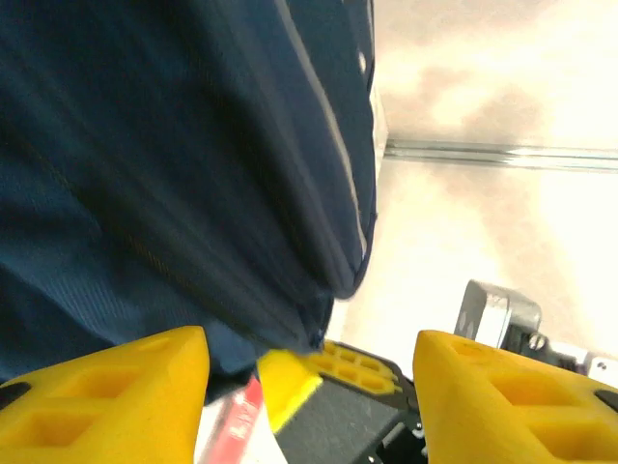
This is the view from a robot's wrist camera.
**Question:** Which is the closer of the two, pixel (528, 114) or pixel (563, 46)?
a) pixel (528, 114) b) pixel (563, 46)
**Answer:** b

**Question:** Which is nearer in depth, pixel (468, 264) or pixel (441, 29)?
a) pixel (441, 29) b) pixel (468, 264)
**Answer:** a

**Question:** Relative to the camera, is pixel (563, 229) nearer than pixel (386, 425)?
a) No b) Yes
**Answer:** a

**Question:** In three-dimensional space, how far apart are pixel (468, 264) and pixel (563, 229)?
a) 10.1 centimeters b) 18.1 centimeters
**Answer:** b

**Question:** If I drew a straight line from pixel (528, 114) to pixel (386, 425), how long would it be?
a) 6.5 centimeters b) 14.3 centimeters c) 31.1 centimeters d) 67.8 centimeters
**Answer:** d

